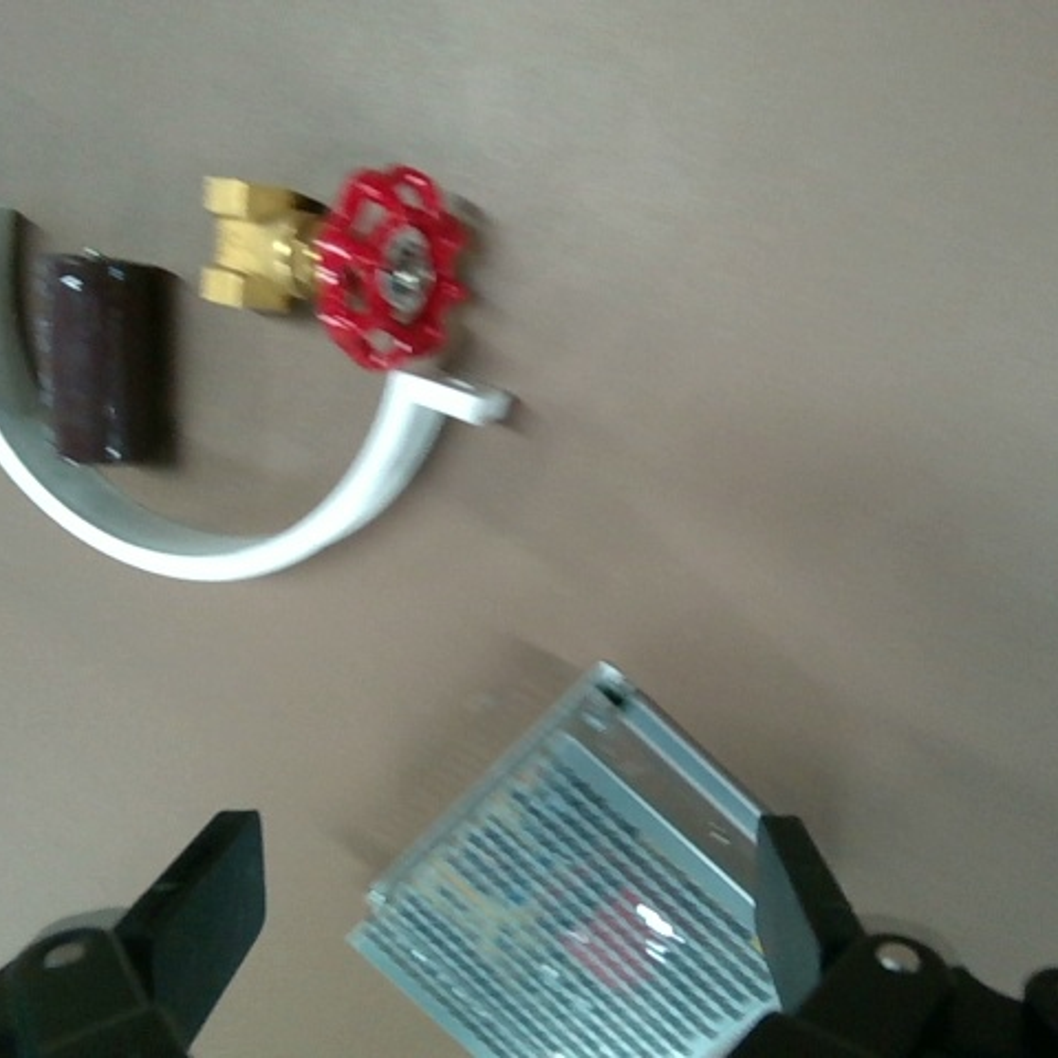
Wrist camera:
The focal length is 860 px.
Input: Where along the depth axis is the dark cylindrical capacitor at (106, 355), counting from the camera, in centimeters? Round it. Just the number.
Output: 26
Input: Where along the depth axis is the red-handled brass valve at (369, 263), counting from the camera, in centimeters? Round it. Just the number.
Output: 21
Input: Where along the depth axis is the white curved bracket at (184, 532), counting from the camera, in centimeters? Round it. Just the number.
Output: 29
